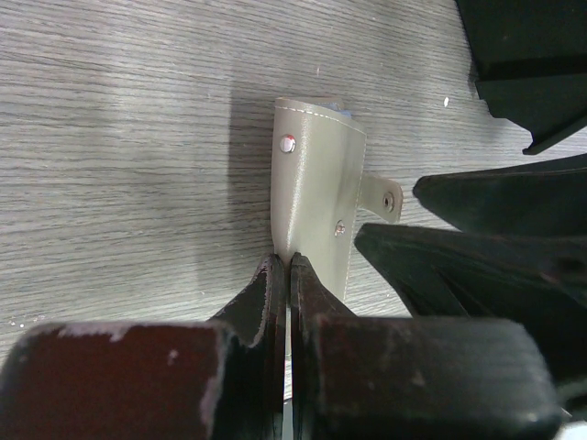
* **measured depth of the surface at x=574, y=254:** 9.4 centimetres.
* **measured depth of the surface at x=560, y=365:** 10.2 centimetres.
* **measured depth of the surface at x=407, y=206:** 23.8 centimetres.
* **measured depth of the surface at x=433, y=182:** 17.5 centimetres.
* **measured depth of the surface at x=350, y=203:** 18.4 centimetres.
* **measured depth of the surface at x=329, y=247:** 17.3 centimetres.
